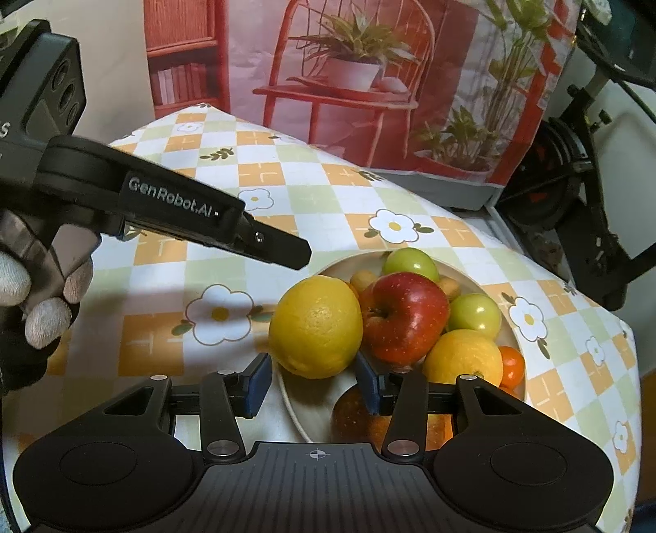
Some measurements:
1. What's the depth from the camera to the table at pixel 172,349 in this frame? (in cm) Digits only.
21.2
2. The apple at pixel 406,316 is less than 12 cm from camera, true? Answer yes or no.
No.
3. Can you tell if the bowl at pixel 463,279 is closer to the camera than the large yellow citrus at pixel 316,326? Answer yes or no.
No.
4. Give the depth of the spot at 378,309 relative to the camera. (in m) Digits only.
0.188
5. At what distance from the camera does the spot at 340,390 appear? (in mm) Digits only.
203
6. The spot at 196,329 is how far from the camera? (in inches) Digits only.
8.8
